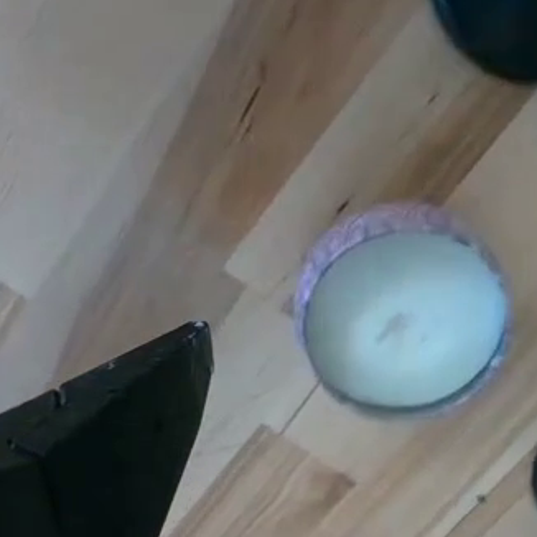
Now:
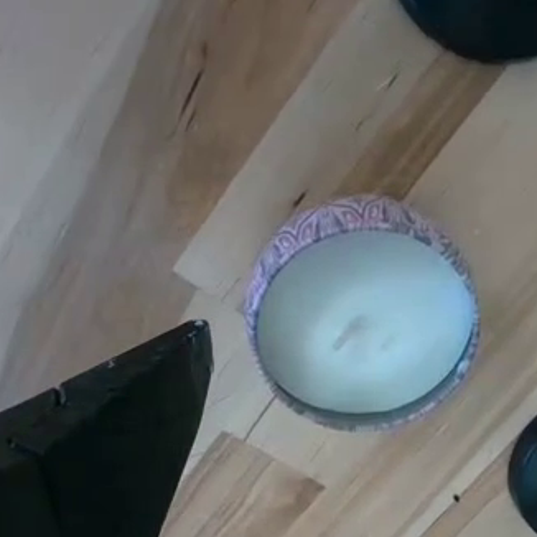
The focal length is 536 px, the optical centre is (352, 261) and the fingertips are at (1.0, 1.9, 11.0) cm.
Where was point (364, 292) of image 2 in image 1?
[406, 290]
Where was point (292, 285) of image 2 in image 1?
[339, 281]
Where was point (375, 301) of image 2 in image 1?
[415, 299]
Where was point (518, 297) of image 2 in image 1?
out of view
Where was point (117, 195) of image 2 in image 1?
[176, 198]
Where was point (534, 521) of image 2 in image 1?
out of view
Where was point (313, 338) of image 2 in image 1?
[357, 332]
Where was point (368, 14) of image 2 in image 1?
[413, 38]
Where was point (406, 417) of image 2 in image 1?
[439, 411]
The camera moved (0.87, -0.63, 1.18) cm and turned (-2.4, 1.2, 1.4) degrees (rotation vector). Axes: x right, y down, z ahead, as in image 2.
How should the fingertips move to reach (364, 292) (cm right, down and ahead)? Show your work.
In image 1: (406, 290)
Lens distortion: small
With the camera's turn undone = (406, 290) rotated by (2.4, -1.2, -1.4) degrees = (395, 266)
Shift in x = 395 - 364 = 31 px
Pixels from centre = 395 - 352 = 43 px
Depth = (focal length * move right - pixels from centre * move ahead) / shift = (536 * 0.87 - 43 * 1.18) / 31 = (466.32 - 50.74) / 31 = 415.58 / 31 = 13.4 cm
Right of the camera = (x - centre x) * depth / focal length = (364 - 352) * 13.4 / 536 = 0.3 cm
Down from the camera = (y - centre y) * depth / focal length = (292 - 261) * 13.4 / 536 = 0.8 cm
From the fingertips = (right, down, depth) - fingertips = (0.3, 0.8, 13.4) - (1.0, 1.9, 11.0) = (-0.7, -1.1, 2.4) cm
If I closed now, would that point be between the fingertips? no
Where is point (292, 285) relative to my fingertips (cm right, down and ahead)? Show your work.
In image 1: (339, 281)
Lens distortion: small
With the camera's turn undone = (339, 281) rotated by (2.4, -1.2, -1.4) degrees = (328, 259)
Shift in x = 328 - 292 = 36 px
Pixels from centre = 328 - 352 = -24 px
Depth = (focal length * move right - pixels from centre * move ahead) / shift = (536 * 0.87 - (-24) * 1.18) / 36 = (466.32 - (-28.32)) / 36 = 494.64 / 36 = 13.7 cm
Right of the camera = (x - centre x) * depth / focal length = (292 - 352) * 13.7 / 536 = -1.5 cm
Down from the camera = (y - centre y) * depth / focal length = (285 - 261) * 13.7 / 536 = 0.6 cm
From the fingertips = (right, down, depth) - fingertips = (-1.5, 0.6, 13.7) - (1.0, 1.9, 11.0) = (-2.5, -1.3, 2.7) cm
If I closed now, would that point be between the fingertips? no
